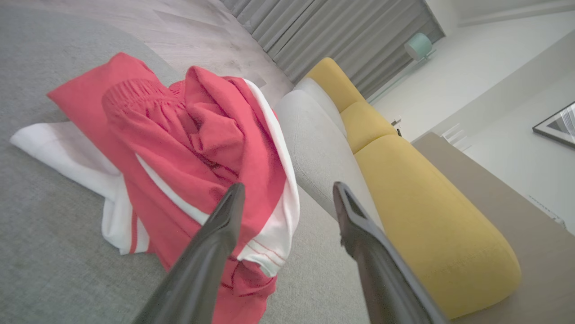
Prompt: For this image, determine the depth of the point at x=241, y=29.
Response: 2.83 meters.

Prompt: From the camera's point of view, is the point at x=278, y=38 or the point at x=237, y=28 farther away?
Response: The point at x=278, y=38.

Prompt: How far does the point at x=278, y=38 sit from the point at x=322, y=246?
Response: 3.50 meters.

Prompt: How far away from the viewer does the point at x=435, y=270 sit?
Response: 0.72 meters.

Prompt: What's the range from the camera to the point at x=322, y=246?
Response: 0.35 meters.

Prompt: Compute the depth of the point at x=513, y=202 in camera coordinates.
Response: 0.96 meters.

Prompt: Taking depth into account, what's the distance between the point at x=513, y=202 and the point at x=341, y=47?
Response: 2.95 meters.

